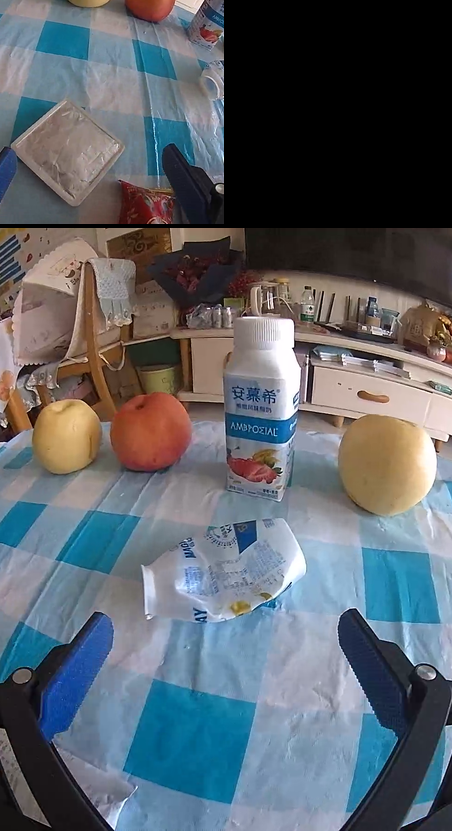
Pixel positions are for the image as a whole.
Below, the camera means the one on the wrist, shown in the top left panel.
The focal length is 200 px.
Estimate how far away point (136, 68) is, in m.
0.22
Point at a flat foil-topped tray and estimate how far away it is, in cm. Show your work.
Location: (68, 151)
Endpoints: (37, 121), (101, 179)
Apparent span = sqrt((101 - 37)**2 + (179 - 121)**2) = 86 px
Physical span ~ 6.3 cm
Depth = focal length * physical span / apparent span = 200 * 6.3 / 86 = 14.7 cm
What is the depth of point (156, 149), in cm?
16.5
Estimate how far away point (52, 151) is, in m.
0.13
